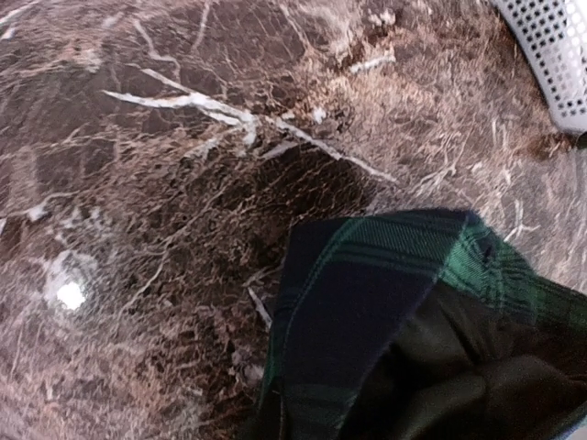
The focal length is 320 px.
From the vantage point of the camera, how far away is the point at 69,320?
4.80 inches

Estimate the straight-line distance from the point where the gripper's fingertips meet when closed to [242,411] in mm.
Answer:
77

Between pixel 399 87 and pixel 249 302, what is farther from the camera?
pixel 399 87

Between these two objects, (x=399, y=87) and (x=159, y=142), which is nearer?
(x=159, y=142)

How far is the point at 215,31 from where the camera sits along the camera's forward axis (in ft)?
0.489

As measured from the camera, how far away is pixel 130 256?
13.4cm

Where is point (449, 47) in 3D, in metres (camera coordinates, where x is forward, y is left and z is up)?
(0.209, -0.136, 0.144)

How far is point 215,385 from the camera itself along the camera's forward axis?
144 mm

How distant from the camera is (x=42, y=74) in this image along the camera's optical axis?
0.388 ft

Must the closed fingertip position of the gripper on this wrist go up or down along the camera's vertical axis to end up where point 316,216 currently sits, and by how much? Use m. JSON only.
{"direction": "up", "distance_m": 0.056}

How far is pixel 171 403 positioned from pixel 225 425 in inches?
1.25

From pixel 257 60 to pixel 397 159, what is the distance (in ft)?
0.334

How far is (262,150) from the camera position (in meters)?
0.156

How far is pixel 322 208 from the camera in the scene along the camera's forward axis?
0.165 m

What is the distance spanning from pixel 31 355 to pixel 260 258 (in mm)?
133

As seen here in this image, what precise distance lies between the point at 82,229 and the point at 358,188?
0.145 metres

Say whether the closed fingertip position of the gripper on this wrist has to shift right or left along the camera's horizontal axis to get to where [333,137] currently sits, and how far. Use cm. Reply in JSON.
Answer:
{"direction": "right", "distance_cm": 2.4}

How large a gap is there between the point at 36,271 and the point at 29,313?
2.2 centimetres

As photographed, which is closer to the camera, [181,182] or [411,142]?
[181,182]

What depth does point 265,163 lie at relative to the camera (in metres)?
0.156

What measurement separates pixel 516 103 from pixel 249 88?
267 mm

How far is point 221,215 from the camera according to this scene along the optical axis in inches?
5.84

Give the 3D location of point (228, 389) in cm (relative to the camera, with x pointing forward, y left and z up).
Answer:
(14.6, 2.9, -8.7)

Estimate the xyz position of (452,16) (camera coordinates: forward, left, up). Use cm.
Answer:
(21.5, -15.1, 18.5)

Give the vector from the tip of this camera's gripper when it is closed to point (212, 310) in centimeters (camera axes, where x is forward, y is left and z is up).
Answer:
(5.3, 3.8, 1.1)
